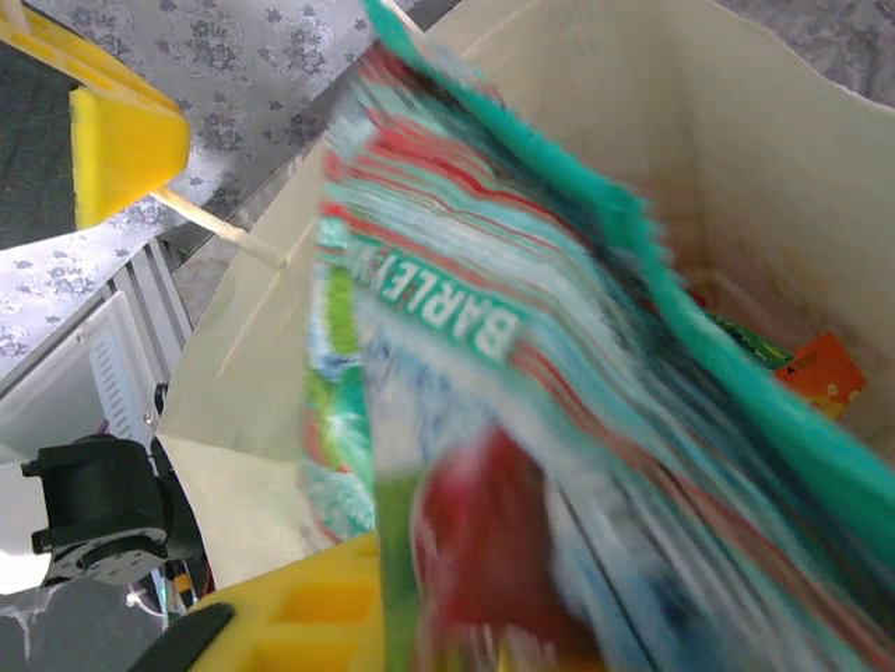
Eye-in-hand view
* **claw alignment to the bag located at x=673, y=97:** Right 2.8 inches, then up 2.6 inches.
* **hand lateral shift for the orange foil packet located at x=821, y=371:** Right 4.8 inches.
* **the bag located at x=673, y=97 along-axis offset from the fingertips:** 4.6 inches.
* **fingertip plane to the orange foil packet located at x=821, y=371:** 3.5 inches.
